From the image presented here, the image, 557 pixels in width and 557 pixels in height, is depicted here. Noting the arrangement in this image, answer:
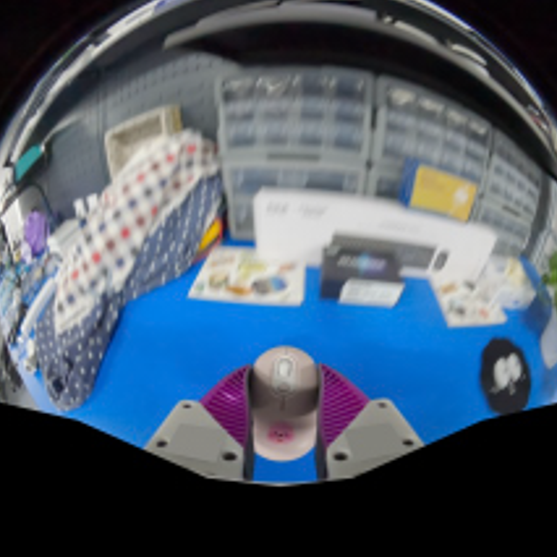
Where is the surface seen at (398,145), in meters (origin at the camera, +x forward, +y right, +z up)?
(0.324, 0.221, 0.246)

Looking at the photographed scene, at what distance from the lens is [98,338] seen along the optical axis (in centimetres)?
29.7

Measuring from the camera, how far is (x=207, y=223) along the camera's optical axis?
45.2cm

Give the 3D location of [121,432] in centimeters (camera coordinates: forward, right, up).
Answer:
(20.0, -22.2, -21.7)

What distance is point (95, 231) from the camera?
309mm

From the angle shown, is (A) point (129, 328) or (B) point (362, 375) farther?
(A) point (129, 328)

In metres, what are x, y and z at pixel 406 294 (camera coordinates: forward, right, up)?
(0.395, 0.249, -0.030)

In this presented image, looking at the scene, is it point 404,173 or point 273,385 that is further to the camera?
point 404,173

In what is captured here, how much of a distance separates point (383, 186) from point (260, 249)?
0.28 meters

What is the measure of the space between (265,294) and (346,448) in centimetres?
34.6

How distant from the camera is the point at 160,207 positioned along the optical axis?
15.28 inches

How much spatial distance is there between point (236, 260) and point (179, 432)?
16.75 inches

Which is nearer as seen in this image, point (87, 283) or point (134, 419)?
point (134, 419)

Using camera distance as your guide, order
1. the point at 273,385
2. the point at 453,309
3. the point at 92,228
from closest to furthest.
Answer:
the point at 273,385 → the point at 92,228 → the point at 453,309

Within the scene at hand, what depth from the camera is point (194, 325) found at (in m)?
0.36

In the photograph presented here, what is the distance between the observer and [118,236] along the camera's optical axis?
0.34 meters

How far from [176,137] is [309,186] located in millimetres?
323

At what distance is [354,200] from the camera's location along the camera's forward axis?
38.1 centimetres

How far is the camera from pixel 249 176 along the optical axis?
1.394 ft

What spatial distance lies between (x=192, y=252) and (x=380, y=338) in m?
0.38

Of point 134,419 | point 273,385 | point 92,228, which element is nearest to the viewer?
point 273,385

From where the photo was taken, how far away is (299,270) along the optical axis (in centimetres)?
45.0

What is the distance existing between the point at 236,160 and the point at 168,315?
12.62 inches
